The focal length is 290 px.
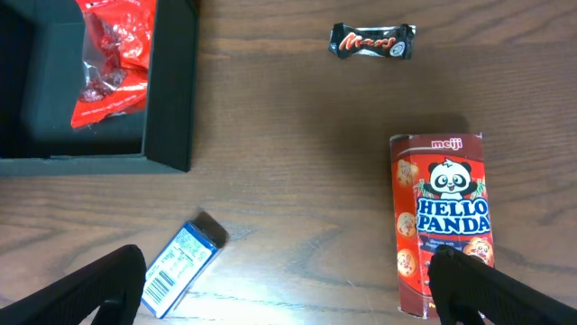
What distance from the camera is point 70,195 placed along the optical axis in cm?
29.7

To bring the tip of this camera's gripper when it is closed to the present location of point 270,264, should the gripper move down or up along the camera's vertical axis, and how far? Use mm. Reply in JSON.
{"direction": "down", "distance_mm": 60}

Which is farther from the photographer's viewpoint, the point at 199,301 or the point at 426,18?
the point at 426,18

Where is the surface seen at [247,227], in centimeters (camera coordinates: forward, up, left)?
(27.8, -6.4, 3.6)

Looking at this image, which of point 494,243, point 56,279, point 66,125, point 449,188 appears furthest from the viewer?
point 66,125

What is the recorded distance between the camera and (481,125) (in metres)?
0.280

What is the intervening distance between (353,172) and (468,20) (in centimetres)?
20.3

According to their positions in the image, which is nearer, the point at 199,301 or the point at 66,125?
the point at 199,301

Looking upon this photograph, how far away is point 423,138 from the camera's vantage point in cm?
23.8

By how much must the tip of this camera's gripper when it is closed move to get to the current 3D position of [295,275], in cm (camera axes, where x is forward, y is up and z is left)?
(17.2, -7.0, -0.9)

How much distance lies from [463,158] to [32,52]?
45.9cm

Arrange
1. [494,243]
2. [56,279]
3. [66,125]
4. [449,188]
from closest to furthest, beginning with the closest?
1. [449,188]
2. [494,243]
3. [56,279]
4. [66,125]

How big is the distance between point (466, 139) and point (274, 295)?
211mm

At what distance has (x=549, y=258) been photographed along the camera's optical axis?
0.829ft

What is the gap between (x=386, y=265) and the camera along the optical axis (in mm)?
262

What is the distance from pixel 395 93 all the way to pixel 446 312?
0.807ft

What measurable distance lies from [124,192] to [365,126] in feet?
0.820

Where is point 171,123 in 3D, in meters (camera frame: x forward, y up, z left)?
(0.260, 0.034, 0.102)

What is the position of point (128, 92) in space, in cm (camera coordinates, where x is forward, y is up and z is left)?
(26.8, 6.3, 14.5)

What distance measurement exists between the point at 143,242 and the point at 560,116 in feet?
1.367

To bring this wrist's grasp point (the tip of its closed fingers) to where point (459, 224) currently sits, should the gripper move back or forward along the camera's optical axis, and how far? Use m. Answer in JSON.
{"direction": "forward", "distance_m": 0.127}

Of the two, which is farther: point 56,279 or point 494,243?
point 56,279

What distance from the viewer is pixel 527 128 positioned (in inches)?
10.87

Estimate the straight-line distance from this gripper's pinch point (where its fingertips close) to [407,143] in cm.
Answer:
18.5

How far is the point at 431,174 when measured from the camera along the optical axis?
23.2 centimetres

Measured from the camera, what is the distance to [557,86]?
0.924ft

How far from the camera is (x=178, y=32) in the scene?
27.7cm
